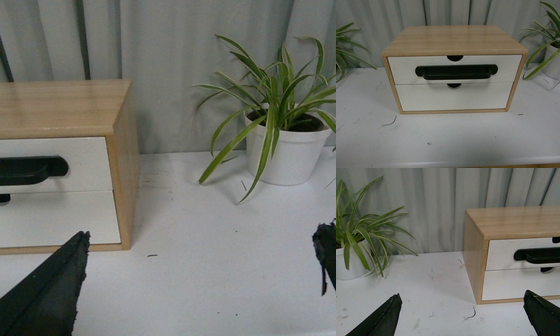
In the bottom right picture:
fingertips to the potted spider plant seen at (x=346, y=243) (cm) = 44.1
